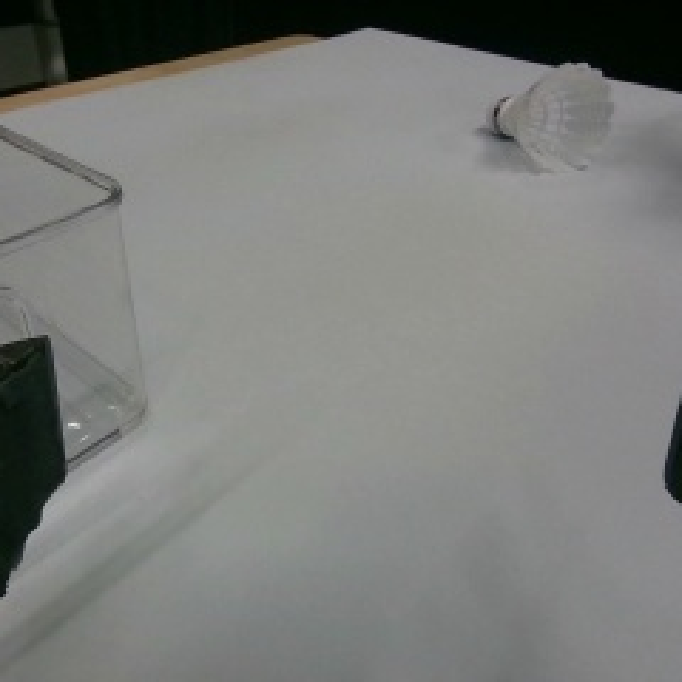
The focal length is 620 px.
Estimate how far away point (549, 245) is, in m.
0.309
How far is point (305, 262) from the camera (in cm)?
28.4
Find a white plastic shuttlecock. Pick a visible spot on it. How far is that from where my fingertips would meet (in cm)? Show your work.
Where the fingertips would meet: at (359, 382), depth ≈ 11.4 cm
White plastic shuttlecock: at (555, 120), depth ≈ 38.4 cm
Ahead = object depth - fingertip depth = 38.4 - 11.4 = 27.0 cm
Right of the fingertips ≈ 14.6 cm
Down from the fingertips ≈ -14.6 cm
Straight-line distance = √(ahead² + right² + down²) = √(27.0² + 14.6² + (-14.6)²) = 34.0 cm
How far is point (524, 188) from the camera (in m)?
0.361
